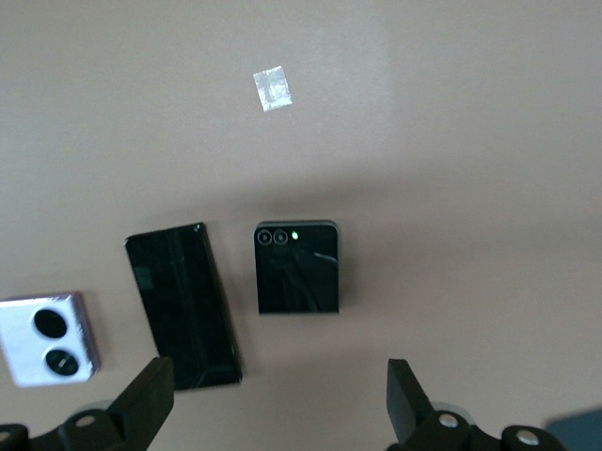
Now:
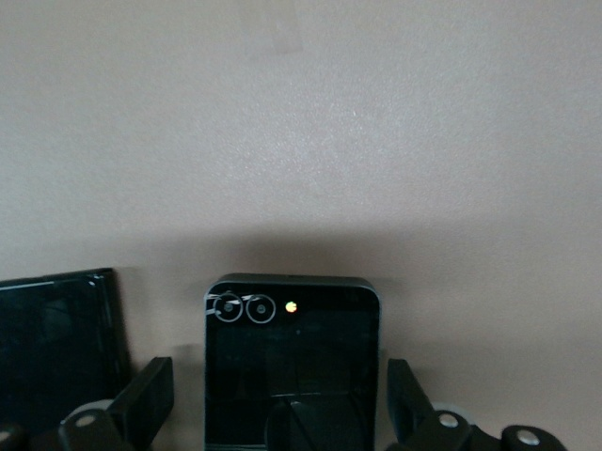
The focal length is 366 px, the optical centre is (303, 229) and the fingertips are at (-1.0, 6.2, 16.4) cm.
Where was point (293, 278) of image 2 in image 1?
[294, 222]
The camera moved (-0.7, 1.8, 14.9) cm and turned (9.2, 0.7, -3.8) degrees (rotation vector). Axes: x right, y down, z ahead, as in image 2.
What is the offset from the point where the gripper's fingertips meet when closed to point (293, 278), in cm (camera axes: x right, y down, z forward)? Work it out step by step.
Match in image 1: (294, 222)
Lens distortion: small
With the camera's turn undone = (294, 222) rotated by (-9.2, -0.7, 3.8) degrees = (288, 280)
Disparity in x = 288 − 293 = -5 px, too small to triangulate
Depth ≈ 15.2 cm
Right of the camera = (x − centre x) × depth ÷ focal length = (293 − 303) × 15.2 ÷ 366 = -0.4 cm
Down from the camera = (y − centre y) × depth ÷ focal length = (278 − 229) × 15.2 ÷ 366 = 2.0 cm
From the fingertips = (right, down, depth) − fingertips = (-0.4, 2.0, 15.2) − (-1.0, 6.2, 16.4) = (0.6, -4.2, -1.2) cm
Would closing now pinch that exact spot? no
